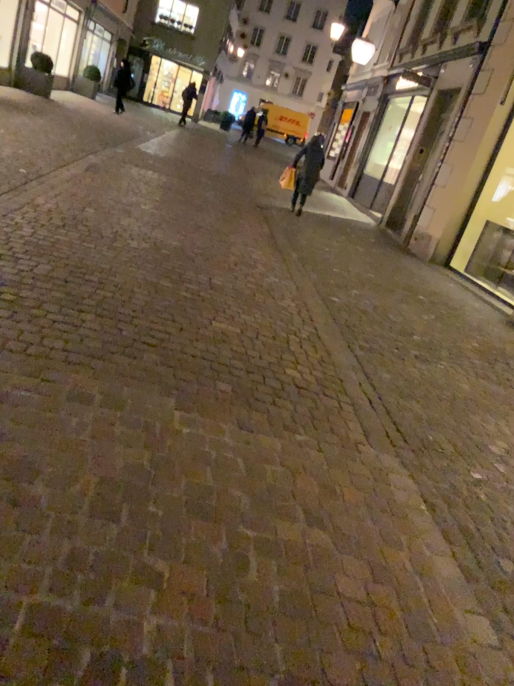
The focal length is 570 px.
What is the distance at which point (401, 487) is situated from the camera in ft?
8.74

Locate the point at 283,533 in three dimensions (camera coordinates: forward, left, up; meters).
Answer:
(2.05, -0.10, -0.71)

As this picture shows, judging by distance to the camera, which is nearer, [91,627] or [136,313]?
[91,627]

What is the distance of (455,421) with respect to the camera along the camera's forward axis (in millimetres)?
3639

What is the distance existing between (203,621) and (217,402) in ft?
4.32

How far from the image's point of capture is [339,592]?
188 cm

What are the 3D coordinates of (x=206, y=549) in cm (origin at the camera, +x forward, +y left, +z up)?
(185, 16, -69)

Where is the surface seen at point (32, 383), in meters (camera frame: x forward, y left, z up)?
(2.40, 0.94, -0.20)

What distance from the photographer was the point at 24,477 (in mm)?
1873

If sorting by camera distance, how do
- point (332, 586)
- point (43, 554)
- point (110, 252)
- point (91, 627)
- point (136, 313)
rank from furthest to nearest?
point (110, 252) → point (136, 313) → point (332, 586) → point (43, 554) → point (91, 627)

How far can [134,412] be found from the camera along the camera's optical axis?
8.00 feet

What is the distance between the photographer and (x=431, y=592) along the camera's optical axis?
2.04 metres

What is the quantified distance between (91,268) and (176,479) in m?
2.28

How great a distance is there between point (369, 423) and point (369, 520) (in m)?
0.96

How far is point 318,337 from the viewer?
433cm

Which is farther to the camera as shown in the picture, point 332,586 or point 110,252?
point 110,252

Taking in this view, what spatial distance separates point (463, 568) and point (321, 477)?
0.66 m

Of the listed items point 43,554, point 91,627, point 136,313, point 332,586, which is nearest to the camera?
point 91,627

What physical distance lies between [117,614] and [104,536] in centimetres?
28

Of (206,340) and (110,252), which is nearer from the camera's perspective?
(206,340)

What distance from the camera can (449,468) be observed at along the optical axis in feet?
9.84

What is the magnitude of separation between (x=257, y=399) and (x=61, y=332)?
1.06 m

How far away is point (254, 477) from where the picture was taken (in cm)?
232
